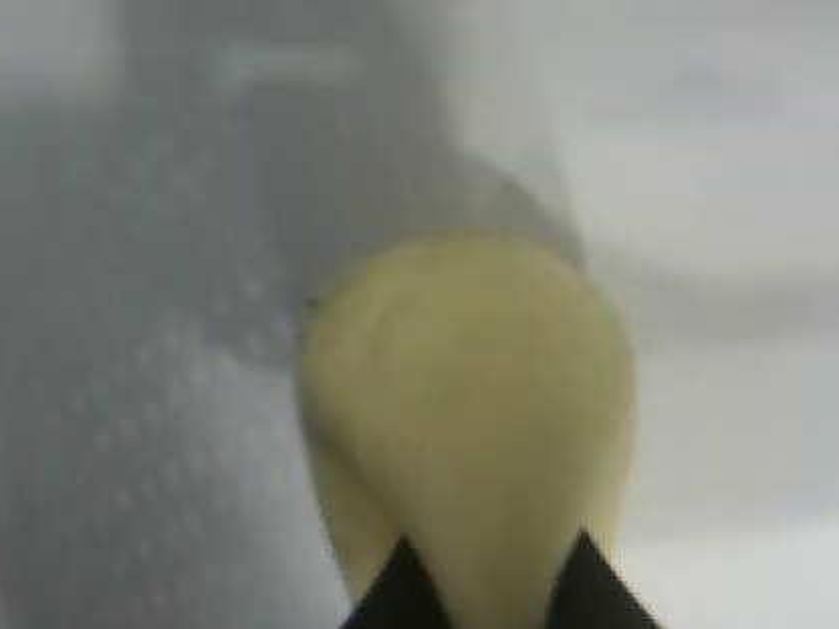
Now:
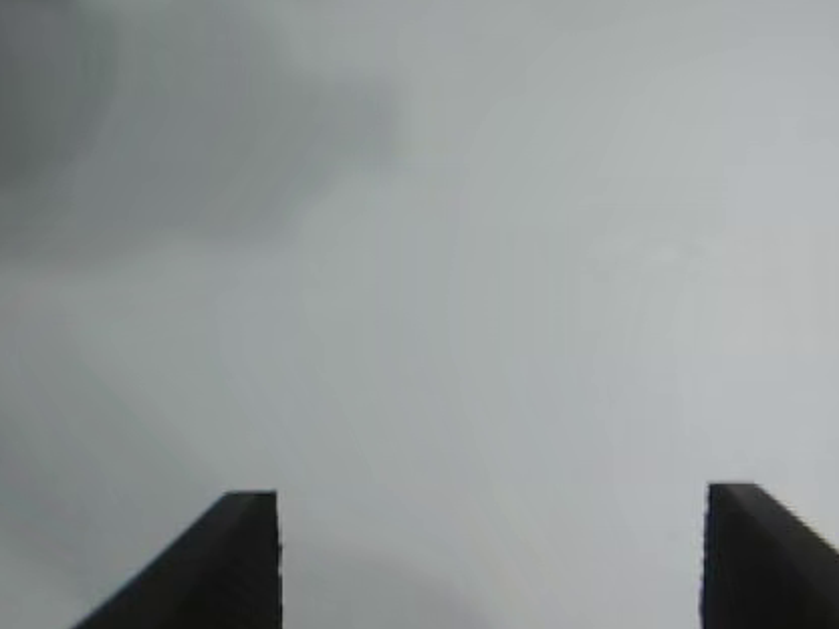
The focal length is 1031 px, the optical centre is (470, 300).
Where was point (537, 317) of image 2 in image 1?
out of view
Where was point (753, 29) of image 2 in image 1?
out of view
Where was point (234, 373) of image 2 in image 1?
out of view
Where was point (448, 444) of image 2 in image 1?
out of view
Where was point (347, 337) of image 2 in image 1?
out of view
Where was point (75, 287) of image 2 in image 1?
out of view
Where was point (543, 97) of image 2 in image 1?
out of view
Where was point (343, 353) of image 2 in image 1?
out of view
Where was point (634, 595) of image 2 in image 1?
out of view
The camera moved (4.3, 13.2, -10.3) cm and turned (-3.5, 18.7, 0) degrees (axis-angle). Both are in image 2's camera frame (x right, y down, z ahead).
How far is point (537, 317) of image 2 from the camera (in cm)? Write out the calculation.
In image 1: out of view, so can't triangulate
Depth by eye ≈ 32.2 cm
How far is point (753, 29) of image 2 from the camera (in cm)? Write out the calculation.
In image 1: out of view, so can't triangulate
Depth by eye ≈ 30.3 cm
